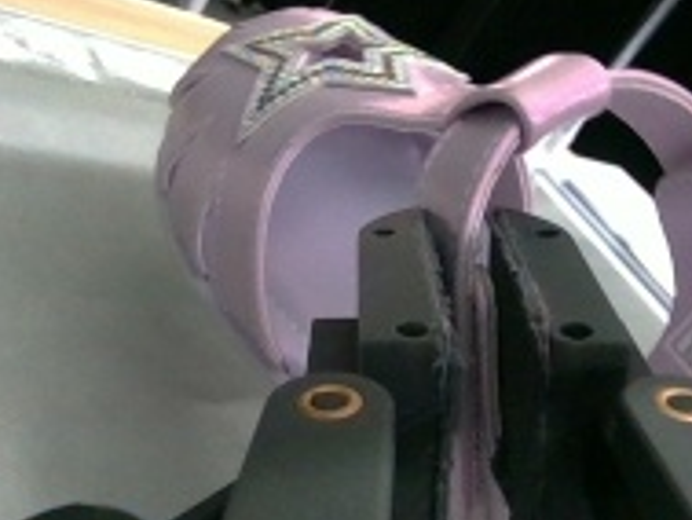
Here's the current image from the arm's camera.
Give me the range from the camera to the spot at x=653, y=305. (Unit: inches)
14.8 inches.
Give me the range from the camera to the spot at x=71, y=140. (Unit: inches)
9.3 inches.
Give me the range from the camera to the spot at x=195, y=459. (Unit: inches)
6.9 inches.
